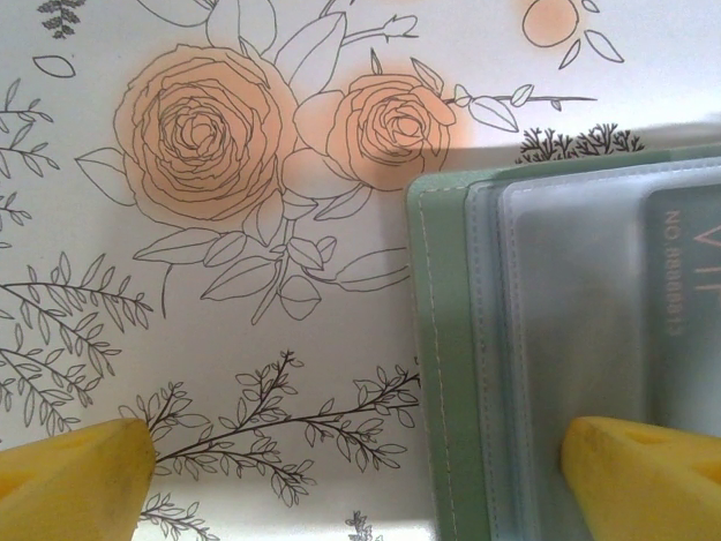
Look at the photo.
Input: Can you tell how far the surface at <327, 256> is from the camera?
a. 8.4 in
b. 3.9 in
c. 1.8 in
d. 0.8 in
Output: b.
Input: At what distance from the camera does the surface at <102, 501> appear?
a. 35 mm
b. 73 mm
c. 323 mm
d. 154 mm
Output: b.
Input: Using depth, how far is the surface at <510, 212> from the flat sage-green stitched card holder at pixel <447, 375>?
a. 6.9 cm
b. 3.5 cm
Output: b.
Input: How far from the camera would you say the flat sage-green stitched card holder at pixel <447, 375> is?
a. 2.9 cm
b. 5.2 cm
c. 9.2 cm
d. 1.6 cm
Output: c.
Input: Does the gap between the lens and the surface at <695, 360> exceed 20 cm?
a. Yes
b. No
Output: b.
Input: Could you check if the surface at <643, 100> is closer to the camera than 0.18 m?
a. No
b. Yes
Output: b.
